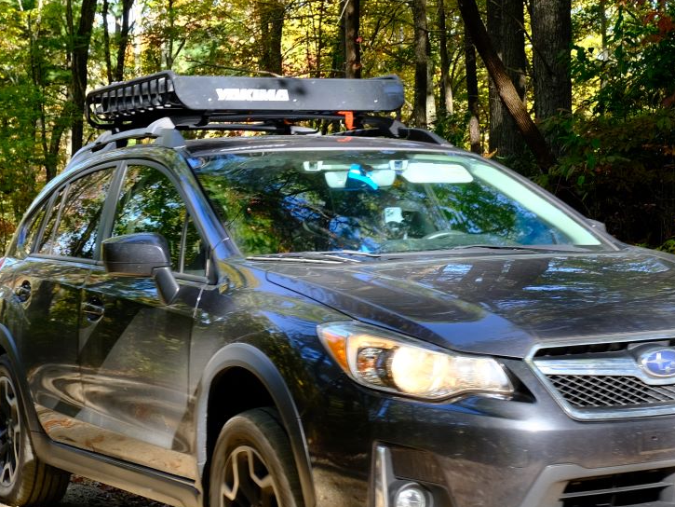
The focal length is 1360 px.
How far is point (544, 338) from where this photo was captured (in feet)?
14.9

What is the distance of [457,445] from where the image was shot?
14.6 ft

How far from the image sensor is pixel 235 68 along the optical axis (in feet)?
115

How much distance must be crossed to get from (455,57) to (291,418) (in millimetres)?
36820

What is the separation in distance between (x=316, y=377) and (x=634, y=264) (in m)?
1.55

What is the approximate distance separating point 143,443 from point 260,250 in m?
1.06

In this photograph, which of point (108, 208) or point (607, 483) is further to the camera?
point (108, 208)

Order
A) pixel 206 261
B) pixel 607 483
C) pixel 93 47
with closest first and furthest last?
pixel 607 483 < pixel 206 261 < pixel 93 47

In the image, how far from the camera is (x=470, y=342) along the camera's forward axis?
178 inches

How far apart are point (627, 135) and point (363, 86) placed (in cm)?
493

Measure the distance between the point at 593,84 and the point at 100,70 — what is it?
29362mm

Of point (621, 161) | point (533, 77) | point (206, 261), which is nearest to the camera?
point (206, 261)

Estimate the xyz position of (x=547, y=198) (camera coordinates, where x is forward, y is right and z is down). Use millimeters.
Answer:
(6513, 1015, -268)

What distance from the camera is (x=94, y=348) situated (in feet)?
21.3

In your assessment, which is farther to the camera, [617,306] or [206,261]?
[206,261]

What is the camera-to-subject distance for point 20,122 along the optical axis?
3729 cm

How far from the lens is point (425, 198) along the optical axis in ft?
19.9

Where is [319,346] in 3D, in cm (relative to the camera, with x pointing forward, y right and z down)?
(474, -6, 32)

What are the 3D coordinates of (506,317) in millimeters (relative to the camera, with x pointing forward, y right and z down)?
(4655, 584, 220)

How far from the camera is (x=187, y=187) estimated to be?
19.9 feet

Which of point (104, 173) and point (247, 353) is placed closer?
point (247, 353)

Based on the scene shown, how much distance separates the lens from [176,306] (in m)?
5.73

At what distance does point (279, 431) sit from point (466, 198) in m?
1.72
